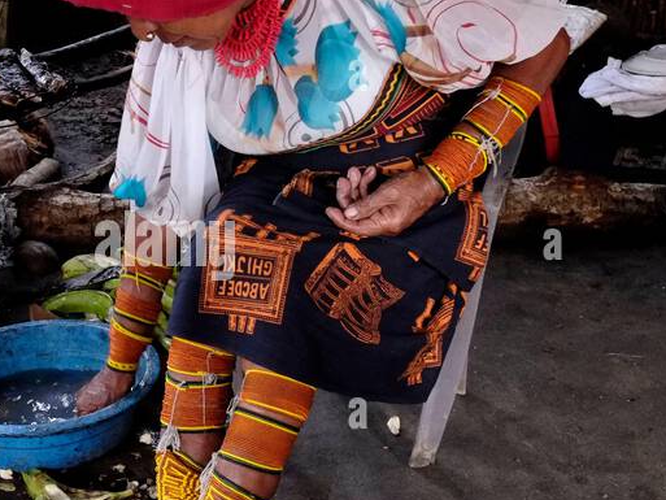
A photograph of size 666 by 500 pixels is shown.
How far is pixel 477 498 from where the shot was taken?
282cm

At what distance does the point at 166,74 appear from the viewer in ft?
7.19

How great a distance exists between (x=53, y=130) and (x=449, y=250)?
174 inches

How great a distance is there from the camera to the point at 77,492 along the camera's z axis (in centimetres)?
265

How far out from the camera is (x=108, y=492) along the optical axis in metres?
2.67

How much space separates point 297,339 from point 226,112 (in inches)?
19.8

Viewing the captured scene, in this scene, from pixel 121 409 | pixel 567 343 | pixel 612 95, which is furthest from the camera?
pixel 612 95

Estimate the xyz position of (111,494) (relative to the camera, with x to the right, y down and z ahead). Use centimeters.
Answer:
(-63, 69, 265)

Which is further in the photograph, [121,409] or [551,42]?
[121,409]

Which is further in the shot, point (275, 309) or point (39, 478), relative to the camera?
point (39, 478)

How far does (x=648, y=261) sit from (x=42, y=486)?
2.84 meters

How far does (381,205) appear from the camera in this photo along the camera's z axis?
2.02 metres

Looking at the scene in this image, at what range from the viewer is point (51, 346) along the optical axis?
3116 mm

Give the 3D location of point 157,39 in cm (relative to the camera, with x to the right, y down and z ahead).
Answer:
(-38, -46, 211)

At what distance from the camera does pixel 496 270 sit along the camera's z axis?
4297 mm

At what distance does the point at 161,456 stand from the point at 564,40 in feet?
4.19

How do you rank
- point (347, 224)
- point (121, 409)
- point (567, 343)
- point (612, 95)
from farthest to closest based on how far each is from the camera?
point (612, 95)
point (567, 343)
point (121, 409)
point (347, 224)

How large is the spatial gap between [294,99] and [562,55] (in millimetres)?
608

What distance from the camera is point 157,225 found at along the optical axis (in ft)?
7.63

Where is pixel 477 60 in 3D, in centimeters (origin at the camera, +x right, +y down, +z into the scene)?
(27, -37, 201)

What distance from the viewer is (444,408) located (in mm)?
2634

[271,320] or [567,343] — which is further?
[567,343]

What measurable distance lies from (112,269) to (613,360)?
1.90m
